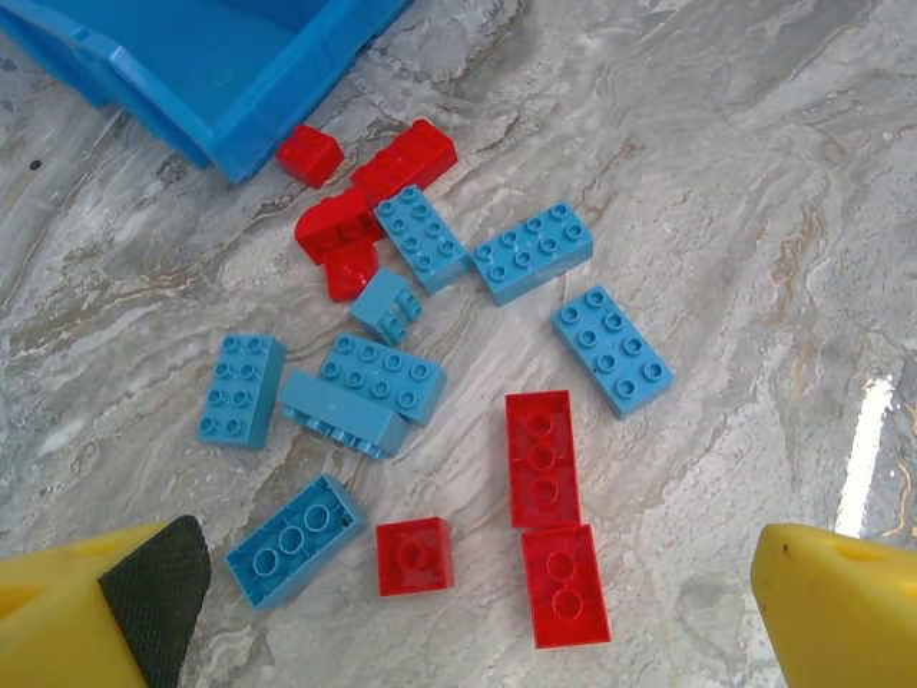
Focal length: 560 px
Q1. Relative to where the hand is now, is the small red brick left or right?
A1. left

Q2. In the approach direction, what's the distance between the fingertips and the small red brick?
A2. 5.0 inches

